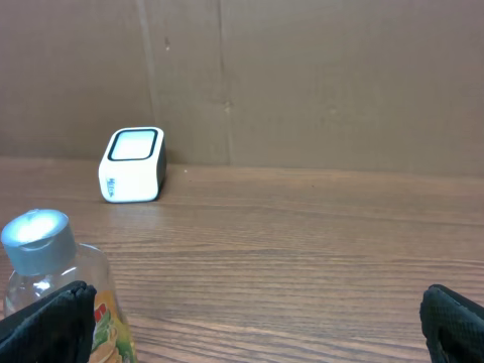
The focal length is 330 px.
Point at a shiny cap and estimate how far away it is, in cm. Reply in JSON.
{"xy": [38, 242], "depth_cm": 17.3}
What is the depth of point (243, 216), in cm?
48.3
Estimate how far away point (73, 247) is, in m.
0.190
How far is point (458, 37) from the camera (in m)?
0.508
